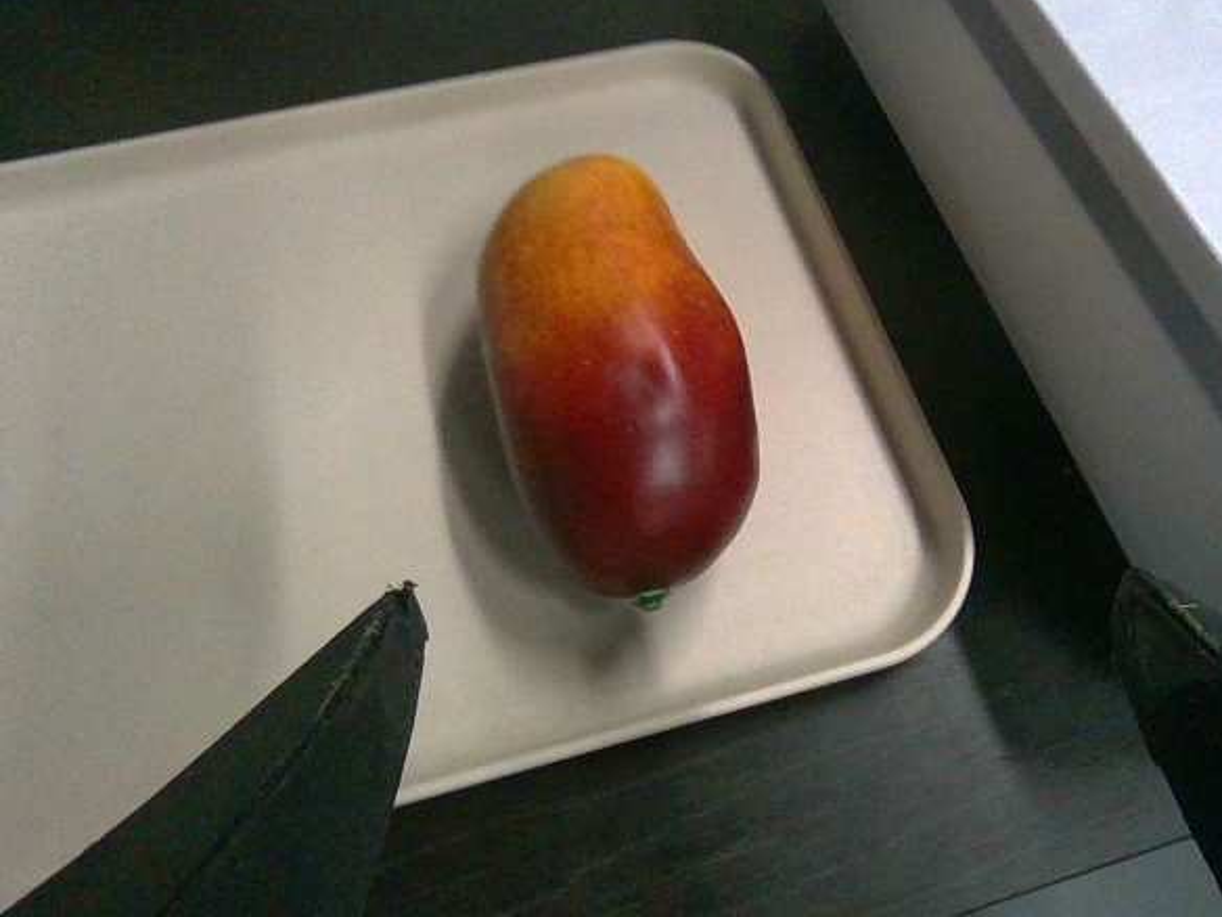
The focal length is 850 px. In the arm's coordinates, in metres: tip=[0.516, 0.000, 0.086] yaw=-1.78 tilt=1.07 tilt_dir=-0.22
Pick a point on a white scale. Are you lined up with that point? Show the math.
White scale: at (1174, 183)
Where the gripper would land if lowered straight down: (734, 772)
Offset right in the image ≈ 0.085 m
Offset up in the image ≈ 0.089 m
Image right, in the arm's axes = (cos(yaw), sin(yaw)) = (cos(-1.78), sin(-1.78)) = (-0.208, -0.978)
Image up, in the arm's axes = (-sin(yaw), cos(yaw)) = (0.978, -0.208)
Move = offset right × image right + offset up × image up = 0.085 × (-0.208, -0.978) + 0.089 × (0.978, -0.208) = (0.069, -0.102) m
New position = tip + move = (0.516, 0.000) + (0.069, -0.102) = (0.585, -0.102) m
Distance to move = √(0.069² + (-0.102)²) = 0.123 m
Lined up (within 0.02 m)? 0.123 ≥ 0.02, so no
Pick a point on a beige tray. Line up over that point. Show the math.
Beige tray: at (210, 394)
Where the gripper would land if lowered straight down: (734, 772)
Offset right in the image ≈ -0.145 m
Offset up in the image ≈ 0.103 m
Image right, in the arm's axes = (cos(yaw), sin(yaw)) = (cos(-1.78), sin(-1.78)) = (-0.208, -0.978)
Image up, in the arm's axes = (-sin(yaw), cos(yaw)) = (0.978, -0.208)
Move = offset right × image right + offset up × image up = -0.145 × (-0.208, -0.978) + 0.103 × (0.978, -0.208) = (0.131, 0.120) m
New position = tip + move = (0.516, 0.000) + (0.131, 0.120) = (0.647, 0.120) m
Distance to move = √(0.131² + 0.120²) = 0.178 m
Lined up to begin with (within 0.02 m)? 0.178 ≥ 0.02, so no
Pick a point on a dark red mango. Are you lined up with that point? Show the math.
Dark red mango: at (622, 386)
Where the gripper would land if lowered straight down: (734, 772)
Offset right in the image ≈ -0.022 m
Offset up in the image ≈ 0.068 m
Image right, in the arm's axes = (cos(yaw), sin(yaw)) = (cos(-1.78), sin(-1.78)) = (-0.208, -0.978)
Image up, in the arm's axes = (-sin(yaw), cos(yaw)) = (0.978, -0.208)
Move = offset right × image right + offset up × image up = -0.022 × (-0.208, -0.978) + 0.068 × (0.978, -0.208) = (0.071, 0.007) m
New position = tip + move = (0.516, 0.000) + (0.071, 0.007) = (0.587, 0.007) m
Distance to move = √(0.071² + 0.007²) = 0.071 m
Lined up (within 0.02 m)? 0.071 ≥ 0.02, so no
